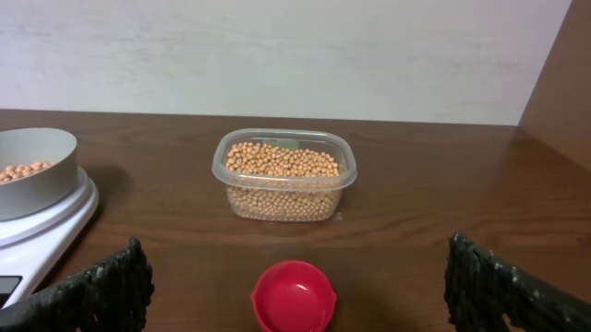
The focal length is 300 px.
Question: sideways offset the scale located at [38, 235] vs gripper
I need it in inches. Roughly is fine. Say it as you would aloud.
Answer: Ten inches to the left

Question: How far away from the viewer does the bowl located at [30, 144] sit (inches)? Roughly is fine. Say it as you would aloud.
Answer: Thirteen inches

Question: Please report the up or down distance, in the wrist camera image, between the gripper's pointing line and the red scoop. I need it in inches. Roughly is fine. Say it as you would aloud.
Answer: Five inches down

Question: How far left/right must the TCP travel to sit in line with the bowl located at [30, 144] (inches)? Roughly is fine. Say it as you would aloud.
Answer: Twelve inches to the left

